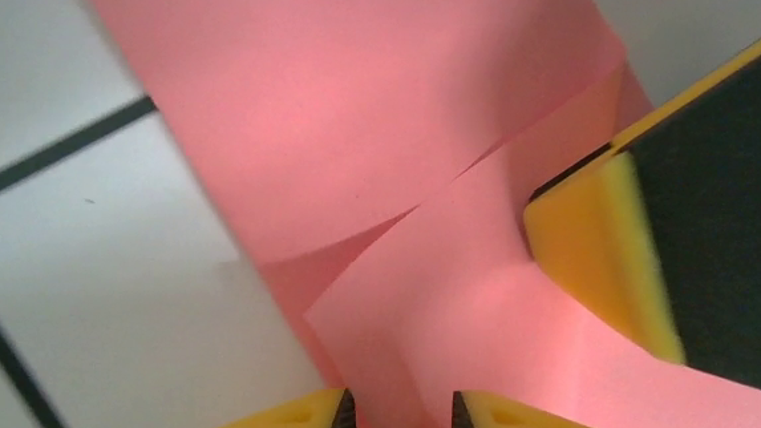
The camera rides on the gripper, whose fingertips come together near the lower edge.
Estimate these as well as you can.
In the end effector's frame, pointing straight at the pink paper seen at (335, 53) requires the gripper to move up.
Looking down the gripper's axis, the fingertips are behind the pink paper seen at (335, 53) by 4.6cm.
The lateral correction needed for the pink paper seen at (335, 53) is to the left.
